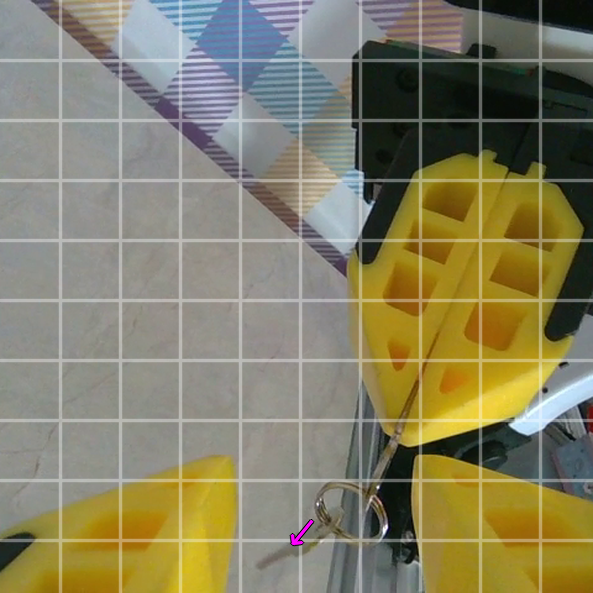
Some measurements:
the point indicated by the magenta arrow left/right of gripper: left
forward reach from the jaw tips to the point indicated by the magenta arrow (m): 0.19
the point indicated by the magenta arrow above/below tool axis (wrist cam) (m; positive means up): -0.27
